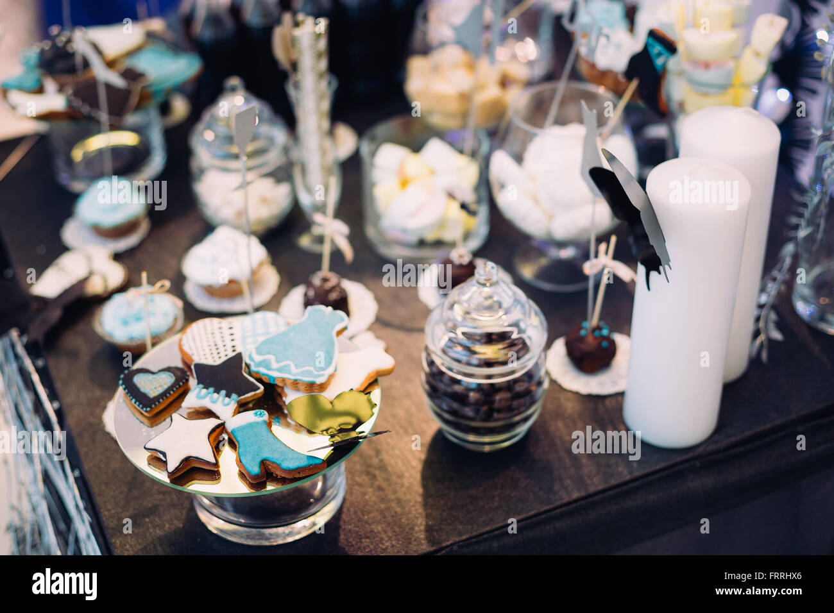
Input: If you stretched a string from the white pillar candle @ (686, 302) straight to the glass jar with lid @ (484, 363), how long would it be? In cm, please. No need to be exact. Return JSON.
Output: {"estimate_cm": 14}
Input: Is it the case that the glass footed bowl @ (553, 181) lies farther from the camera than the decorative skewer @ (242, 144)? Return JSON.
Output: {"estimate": true}
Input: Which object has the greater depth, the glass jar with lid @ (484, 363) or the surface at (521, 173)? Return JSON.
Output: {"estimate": "surface at (521, 173)"}
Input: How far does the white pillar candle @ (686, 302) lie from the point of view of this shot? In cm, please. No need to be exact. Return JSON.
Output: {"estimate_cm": 90}
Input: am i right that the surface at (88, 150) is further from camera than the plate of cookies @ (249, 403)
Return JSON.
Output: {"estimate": true}
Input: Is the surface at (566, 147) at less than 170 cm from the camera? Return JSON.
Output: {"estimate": true}
